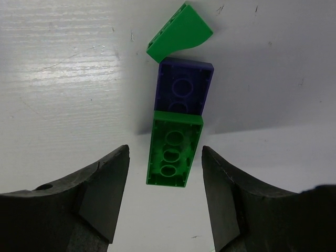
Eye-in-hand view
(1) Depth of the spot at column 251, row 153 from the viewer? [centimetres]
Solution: 17.6
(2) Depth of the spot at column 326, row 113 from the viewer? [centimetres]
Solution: 15.3
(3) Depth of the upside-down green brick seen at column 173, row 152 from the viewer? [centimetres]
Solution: 15.0
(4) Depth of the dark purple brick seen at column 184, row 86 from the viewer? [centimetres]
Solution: 12.5
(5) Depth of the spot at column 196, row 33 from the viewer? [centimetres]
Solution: 10.6
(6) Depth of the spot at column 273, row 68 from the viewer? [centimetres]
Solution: 13.2
